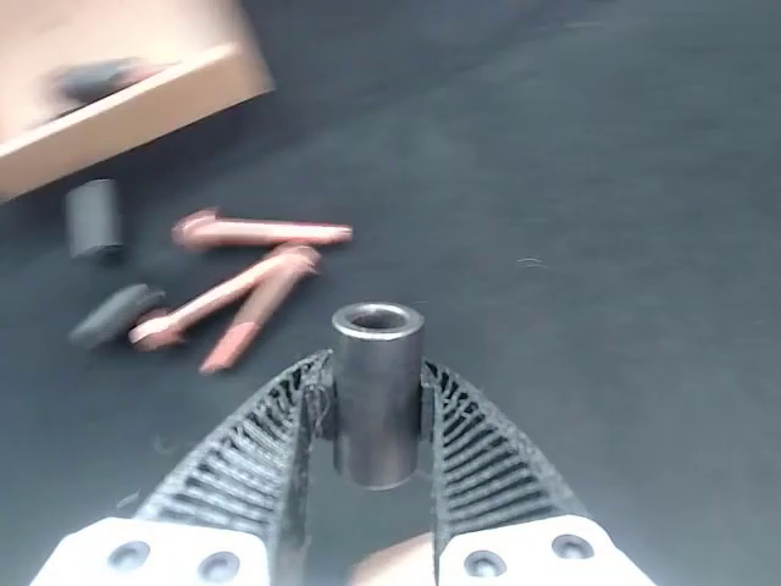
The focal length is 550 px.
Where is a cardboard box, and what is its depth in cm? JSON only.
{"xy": [217, 72], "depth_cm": 25.6}
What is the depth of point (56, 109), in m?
0.298
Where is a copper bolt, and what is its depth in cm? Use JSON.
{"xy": [270, 293], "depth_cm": 27.7}
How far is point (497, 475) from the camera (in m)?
0.096
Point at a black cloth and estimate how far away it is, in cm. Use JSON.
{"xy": [552, 171], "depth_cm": 26.9}
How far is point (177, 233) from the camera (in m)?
0.292
